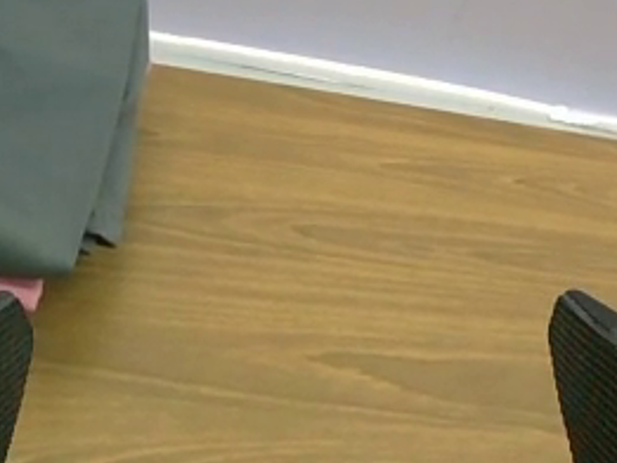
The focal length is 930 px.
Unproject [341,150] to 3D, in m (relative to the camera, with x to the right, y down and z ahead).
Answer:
(0.022, -0.055, 0.624)

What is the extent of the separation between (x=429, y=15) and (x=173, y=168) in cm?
22.6

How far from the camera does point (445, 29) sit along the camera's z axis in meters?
0.674

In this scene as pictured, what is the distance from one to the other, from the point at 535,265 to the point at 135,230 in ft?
0.825

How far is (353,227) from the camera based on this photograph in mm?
577

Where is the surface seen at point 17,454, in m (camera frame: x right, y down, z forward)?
(-0.133, 0.102, 0.429)

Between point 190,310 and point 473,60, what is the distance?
0.319 meters

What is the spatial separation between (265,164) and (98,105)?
0.160m

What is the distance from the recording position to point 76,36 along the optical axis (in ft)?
1.581

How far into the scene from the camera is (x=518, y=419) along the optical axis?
506 millimetres

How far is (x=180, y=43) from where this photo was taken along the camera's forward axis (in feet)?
2.190

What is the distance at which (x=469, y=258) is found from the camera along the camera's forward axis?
58.1 cm

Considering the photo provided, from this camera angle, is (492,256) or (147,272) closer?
(147,272)

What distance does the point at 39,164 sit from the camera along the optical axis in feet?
1.394

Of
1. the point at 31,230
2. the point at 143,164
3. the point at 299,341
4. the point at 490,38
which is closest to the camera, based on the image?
the point at 31,230

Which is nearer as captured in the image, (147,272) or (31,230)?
(31,230)

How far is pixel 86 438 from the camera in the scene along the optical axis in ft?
1.450

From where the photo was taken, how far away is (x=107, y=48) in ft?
1.585

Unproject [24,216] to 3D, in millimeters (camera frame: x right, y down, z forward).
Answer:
(-124, -7, 406)

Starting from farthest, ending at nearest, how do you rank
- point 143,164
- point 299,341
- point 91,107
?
point 143,164 > point 299,341 > point 91,107

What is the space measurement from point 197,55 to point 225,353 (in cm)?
26.0

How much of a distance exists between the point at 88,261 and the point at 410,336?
18.4cm

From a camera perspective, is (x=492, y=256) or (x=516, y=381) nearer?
(x=516, y=381)
